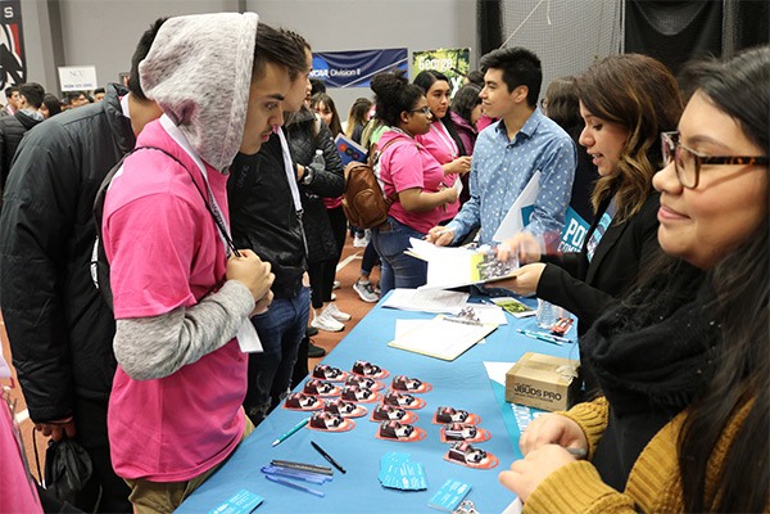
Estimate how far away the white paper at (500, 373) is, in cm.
181.5
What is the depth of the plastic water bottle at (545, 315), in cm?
220.9
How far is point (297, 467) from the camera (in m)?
1.319
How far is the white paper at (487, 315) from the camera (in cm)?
232.0
